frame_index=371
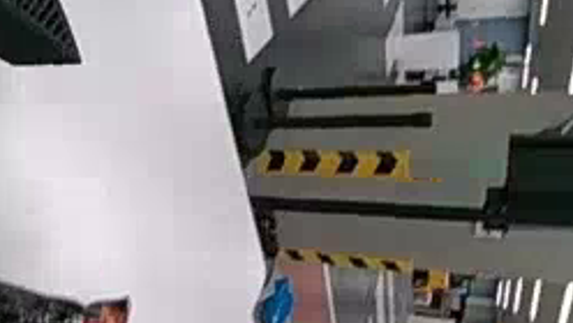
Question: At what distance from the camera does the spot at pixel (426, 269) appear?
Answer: Approx. 2.70 m.

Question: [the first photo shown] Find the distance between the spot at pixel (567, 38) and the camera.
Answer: Approx. 9.05 m.

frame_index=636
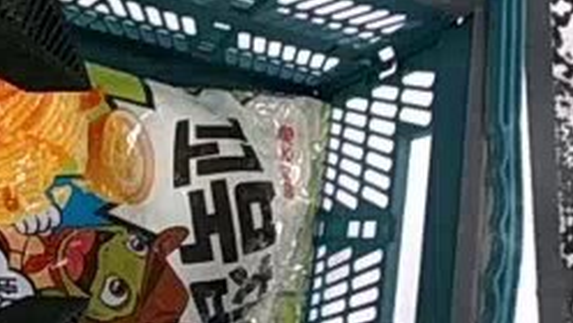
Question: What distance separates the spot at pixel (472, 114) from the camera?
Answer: Approx. 0.21 m.

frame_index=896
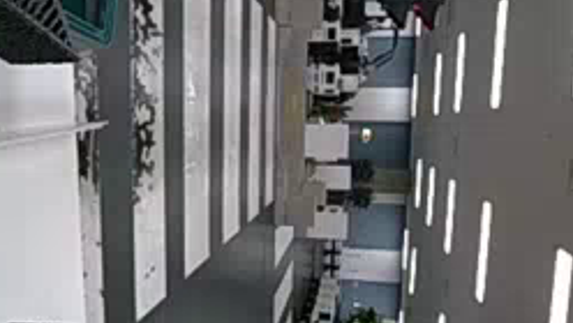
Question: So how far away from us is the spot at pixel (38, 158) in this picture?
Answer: Approx. 0.53 m.

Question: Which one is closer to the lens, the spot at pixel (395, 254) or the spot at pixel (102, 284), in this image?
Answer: The spot at pixel (102, 284).

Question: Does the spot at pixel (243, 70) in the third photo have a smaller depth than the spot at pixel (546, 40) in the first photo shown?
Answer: Yep.

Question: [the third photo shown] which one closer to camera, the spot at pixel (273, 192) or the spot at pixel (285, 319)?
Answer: The spot at pixel (273, 192).

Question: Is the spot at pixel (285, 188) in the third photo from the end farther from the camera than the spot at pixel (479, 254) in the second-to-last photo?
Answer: Yep.

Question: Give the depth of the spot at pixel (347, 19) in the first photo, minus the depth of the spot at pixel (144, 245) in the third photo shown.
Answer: 2.04 m.

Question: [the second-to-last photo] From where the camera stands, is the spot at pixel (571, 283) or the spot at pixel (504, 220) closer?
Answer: The spot at pixel (504, 220).

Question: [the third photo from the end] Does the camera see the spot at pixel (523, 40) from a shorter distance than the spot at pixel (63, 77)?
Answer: Nope.

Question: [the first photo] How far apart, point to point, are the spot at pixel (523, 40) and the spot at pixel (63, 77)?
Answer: Approx. 15.25 m.

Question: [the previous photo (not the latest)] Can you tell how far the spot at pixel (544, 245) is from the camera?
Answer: Approx. 1.47 m.

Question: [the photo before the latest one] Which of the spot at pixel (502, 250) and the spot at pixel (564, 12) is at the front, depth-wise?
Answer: The spot at pixel (502, 250).

